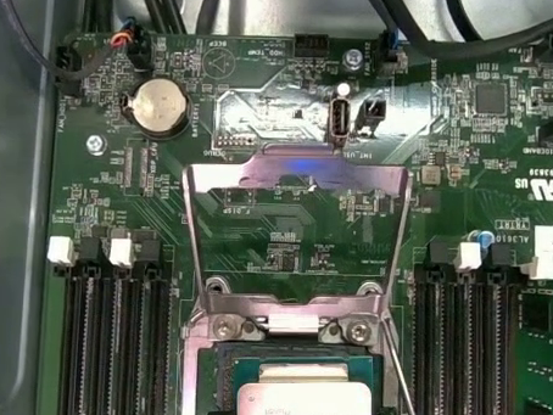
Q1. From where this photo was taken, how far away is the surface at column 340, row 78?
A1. approx. 18.4 cm

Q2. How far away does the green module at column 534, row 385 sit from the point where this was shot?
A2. approx. 15.2 cm

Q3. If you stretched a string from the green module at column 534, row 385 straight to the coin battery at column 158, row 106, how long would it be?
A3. approx. 15.9 cm

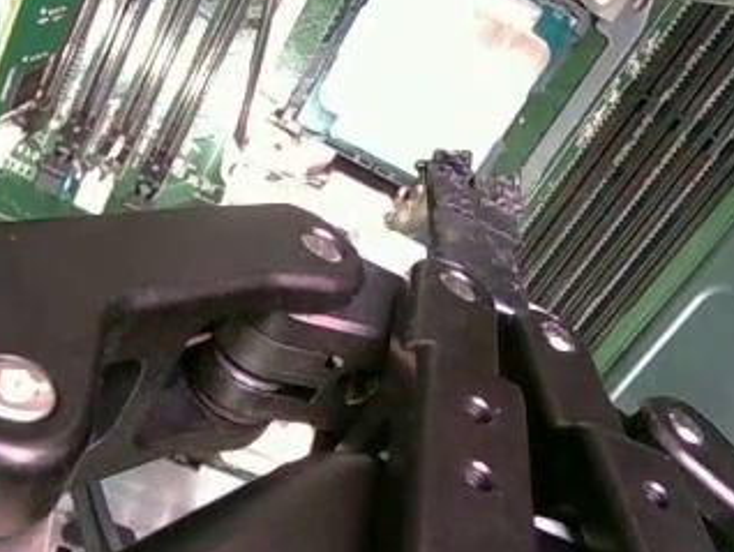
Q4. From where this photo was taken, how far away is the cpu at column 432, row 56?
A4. approx. 20.8 cm

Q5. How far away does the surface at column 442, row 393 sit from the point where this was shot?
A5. approx. 9.3 cm

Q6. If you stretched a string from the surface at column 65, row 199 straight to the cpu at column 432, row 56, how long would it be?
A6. approx. 10.1 cm

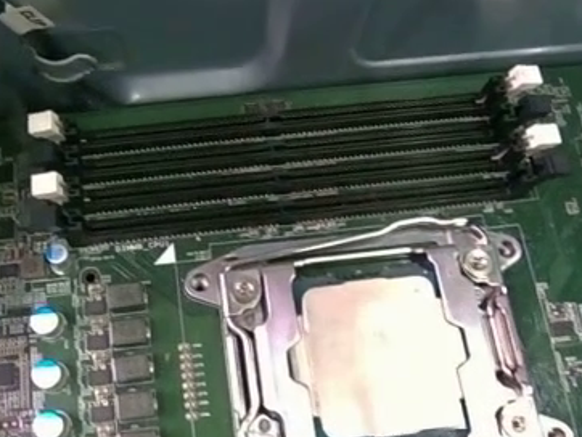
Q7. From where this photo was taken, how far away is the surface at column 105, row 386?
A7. approx. 17.2 cm

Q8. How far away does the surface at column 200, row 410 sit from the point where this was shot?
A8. approx. 17.4 cm

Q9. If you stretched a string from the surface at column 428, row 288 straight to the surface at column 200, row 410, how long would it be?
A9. approx. 7.4 cm

